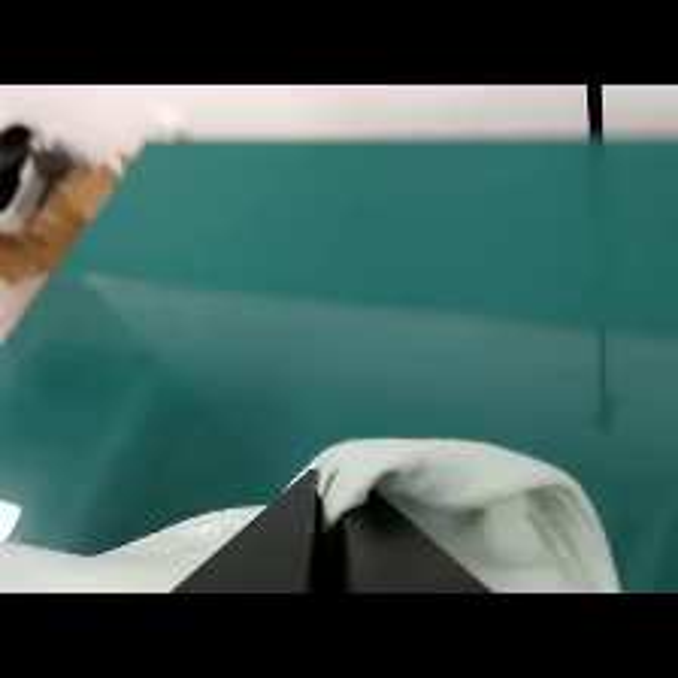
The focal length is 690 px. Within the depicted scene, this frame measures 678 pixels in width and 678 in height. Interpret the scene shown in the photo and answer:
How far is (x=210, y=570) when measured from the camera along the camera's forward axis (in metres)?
0.114

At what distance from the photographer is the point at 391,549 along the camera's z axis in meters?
0.120
